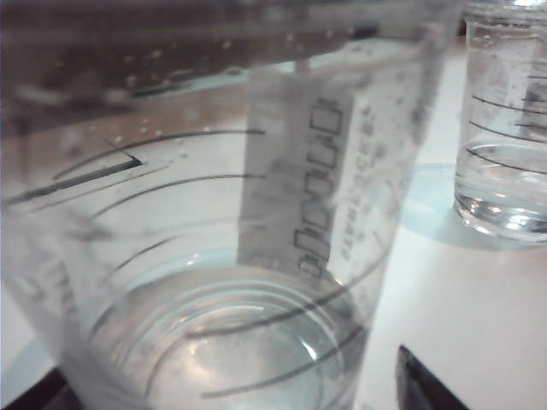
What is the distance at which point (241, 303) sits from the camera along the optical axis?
149 mm

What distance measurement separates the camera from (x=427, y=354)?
14.2 cm

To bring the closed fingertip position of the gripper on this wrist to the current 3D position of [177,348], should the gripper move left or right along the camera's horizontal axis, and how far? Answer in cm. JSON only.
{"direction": "left", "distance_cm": 2.6}

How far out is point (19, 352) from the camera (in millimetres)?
146

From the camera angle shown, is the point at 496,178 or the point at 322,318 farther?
the point at 496,178

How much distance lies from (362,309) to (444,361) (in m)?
0.035

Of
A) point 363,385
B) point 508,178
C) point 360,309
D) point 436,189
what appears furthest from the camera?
point 436,189

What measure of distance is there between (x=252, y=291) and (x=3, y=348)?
9.7 cm

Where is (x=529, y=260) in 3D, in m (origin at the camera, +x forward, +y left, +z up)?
(0.190, -0.121, -0.026)

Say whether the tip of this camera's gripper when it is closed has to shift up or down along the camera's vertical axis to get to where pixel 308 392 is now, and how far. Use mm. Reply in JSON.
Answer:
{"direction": "down", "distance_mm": 20}

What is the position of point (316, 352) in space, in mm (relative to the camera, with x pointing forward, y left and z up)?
(133, -12, -50)

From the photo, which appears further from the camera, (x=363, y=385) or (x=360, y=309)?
(x=360, y=309)

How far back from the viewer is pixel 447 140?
0.332 meters

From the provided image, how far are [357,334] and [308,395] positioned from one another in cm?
3.6

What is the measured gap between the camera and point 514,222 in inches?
7.63

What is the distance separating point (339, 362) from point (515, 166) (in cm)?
12.3

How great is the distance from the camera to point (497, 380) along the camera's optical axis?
133 millimetres

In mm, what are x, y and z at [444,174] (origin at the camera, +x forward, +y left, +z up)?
(274, -115, 22)

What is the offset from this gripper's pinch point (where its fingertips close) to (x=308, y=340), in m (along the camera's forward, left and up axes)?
(0.041, -0.019, -0.009)

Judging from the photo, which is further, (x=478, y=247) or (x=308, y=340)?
(x=478, y=247)

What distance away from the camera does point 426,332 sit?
151 mm

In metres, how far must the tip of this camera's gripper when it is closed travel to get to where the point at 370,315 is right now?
0.080

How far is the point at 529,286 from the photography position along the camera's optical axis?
17.3 centimetres

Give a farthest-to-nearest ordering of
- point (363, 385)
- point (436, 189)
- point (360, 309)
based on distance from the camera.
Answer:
1. point (436, 189)
2. point (360, 309)
3. point (363, 385)

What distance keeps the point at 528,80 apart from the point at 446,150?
0.515 feet

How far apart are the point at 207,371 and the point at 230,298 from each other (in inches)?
1.23

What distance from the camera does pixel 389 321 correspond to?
0.157 metres
